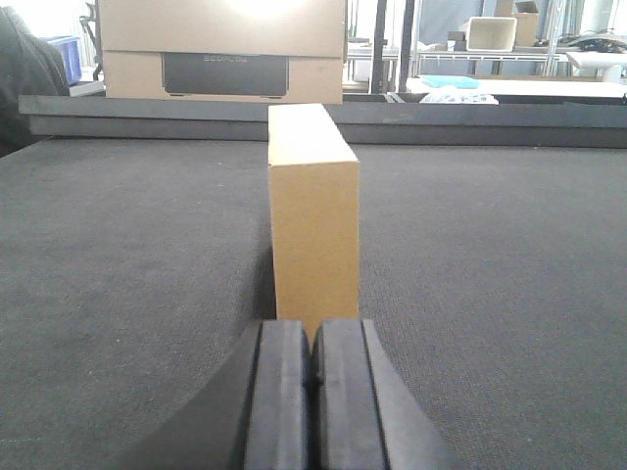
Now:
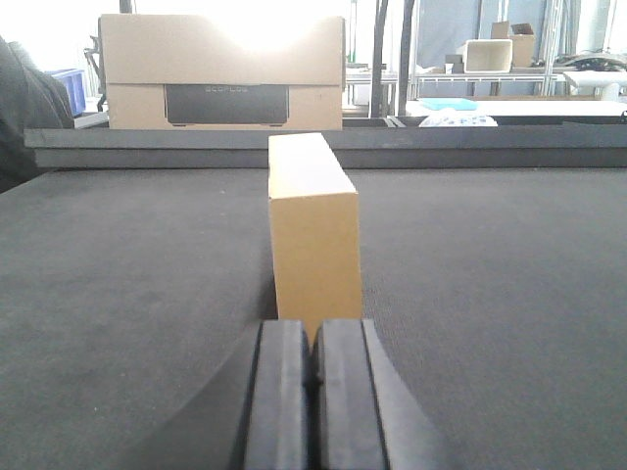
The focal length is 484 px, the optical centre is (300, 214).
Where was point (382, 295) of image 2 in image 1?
[379, 268]
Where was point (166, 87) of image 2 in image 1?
[163, 56]
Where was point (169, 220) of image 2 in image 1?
[166, 190]
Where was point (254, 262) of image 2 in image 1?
[251, 234]
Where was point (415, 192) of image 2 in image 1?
[414, 168]
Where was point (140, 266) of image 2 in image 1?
[136, 235]
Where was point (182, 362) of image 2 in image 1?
[178, 329]
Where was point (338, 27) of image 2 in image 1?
out of view
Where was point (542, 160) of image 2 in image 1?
[542, 139]
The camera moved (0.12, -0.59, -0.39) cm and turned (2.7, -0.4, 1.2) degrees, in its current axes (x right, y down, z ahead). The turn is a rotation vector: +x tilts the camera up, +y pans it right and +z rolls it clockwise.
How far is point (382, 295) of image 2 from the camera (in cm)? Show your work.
Same point in image 1: (379, 268)
Lens distortion: small
Without the rotation = (379, 268) rotated by (-2.7, 0.4, -1.2) degrees = (384, 290)
Disparity in y = 290 - 295 = -5 px, too small to triangulate
Depth ≈ 48.0 cm
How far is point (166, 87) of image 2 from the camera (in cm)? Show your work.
Same point in image 1: (163, 56)
Lens distortion: small
Without the rotation = (163, 56) rotated by (-2.7, 0.4, -1.2) degrees = (166, 84)
Disparity in y = 84 - 87 = -3 px, too small to triangulate
Depth ≈ 95.9 cm
